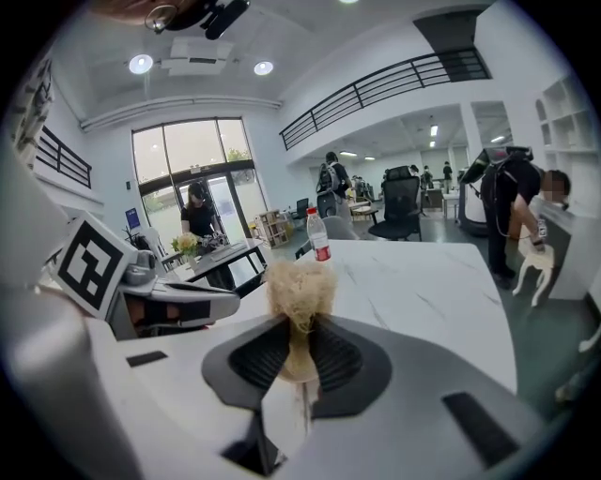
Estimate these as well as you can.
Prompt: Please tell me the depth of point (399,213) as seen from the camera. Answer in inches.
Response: 61.6 inches

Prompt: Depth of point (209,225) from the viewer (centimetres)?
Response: 153.3 centimetres

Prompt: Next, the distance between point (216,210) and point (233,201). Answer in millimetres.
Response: 568 millimetres

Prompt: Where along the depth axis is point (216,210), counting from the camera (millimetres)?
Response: 3623 millimetres

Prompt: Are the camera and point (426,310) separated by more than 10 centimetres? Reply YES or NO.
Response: YES

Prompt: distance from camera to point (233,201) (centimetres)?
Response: 387.9 centimetres

